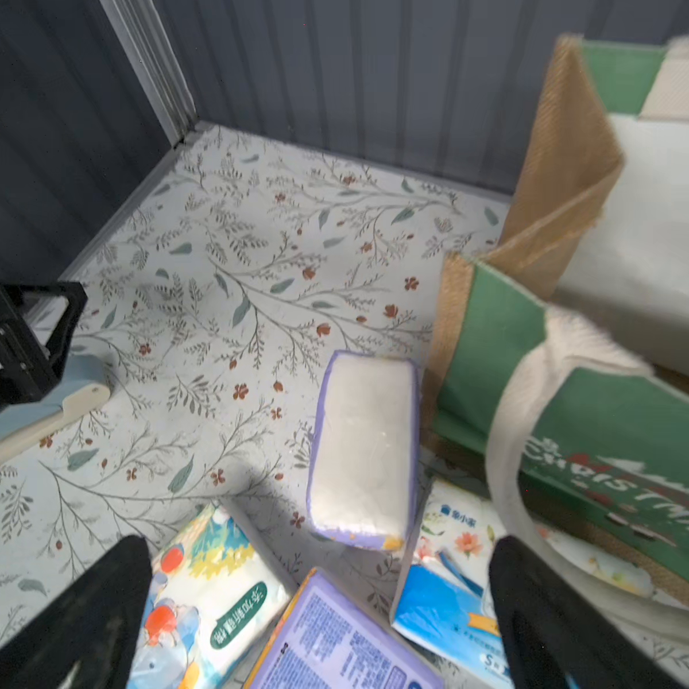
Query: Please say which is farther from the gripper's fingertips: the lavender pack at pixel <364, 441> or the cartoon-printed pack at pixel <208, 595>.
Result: The cartoon-printed pack.
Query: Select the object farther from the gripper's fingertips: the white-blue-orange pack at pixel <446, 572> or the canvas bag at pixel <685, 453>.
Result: The white-blue-orange pack.
